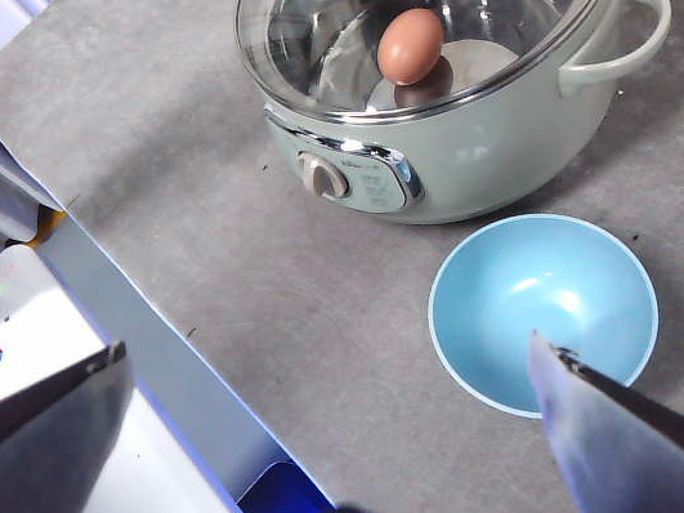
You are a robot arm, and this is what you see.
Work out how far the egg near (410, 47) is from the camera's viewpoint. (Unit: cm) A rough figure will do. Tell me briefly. Roughly 40 cm from the viewpoint.
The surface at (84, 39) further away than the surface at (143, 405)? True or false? true
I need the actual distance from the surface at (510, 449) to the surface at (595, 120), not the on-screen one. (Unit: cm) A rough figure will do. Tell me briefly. The distance is about 21 cm.
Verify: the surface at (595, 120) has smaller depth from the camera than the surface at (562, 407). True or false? false
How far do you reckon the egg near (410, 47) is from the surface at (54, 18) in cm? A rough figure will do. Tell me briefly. approx 56 cm
